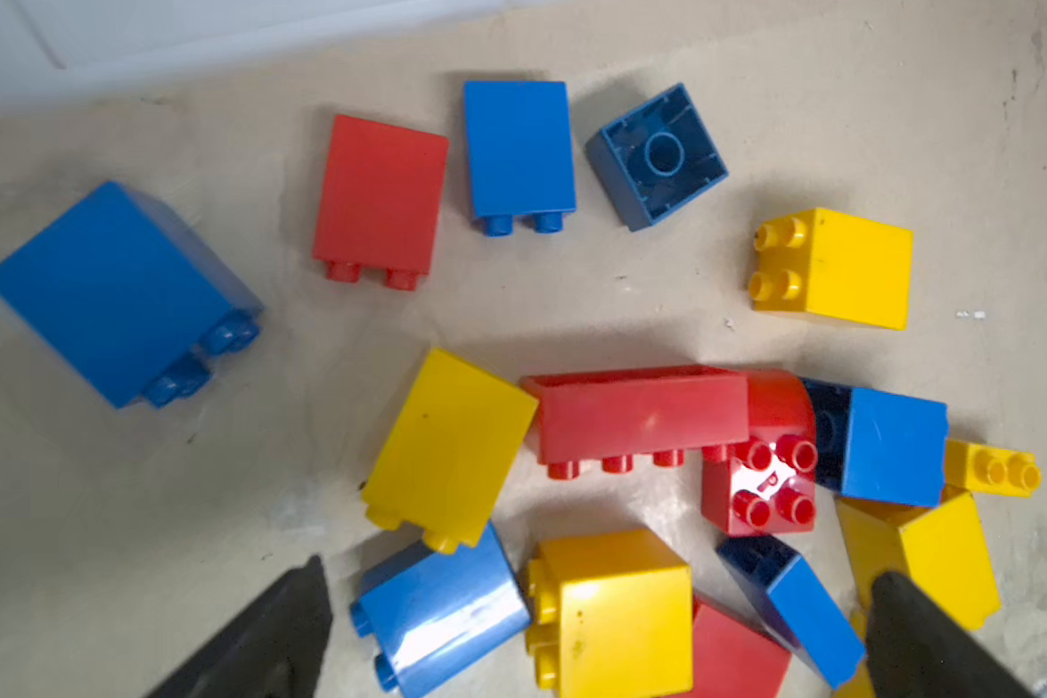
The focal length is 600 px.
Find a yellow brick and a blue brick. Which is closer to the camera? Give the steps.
Yellow brick: pixel (834, 262), depth ≈ 19.1 cm
Blue brick: pixel (442, 607), depth ≈ 16.6 cm
Comparison: 16.6 < 19.1
Closer to the camera: blue brick
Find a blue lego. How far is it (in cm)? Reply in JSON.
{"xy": [115, 284], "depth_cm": 13.7}
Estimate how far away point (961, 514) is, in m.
0.20
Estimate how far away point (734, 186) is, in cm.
21.8
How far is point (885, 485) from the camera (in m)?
0.19
